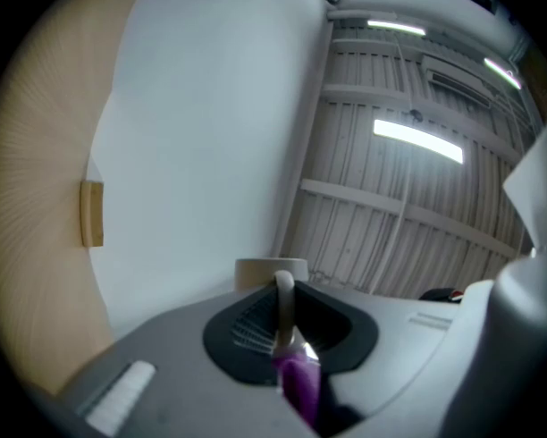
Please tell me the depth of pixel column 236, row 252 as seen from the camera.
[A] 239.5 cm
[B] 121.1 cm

B

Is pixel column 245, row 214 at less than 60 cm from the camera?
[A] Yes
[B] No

B

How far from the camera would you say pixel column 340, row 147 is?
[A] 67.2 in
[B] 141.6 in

A

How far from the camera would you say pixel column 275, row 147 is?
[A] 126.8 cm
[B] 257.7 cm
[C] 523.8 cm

A

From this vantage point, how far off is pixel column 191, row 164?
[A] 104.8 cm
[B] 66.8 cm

B

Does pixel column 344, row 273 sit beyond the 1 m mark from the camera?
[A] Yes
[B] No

A

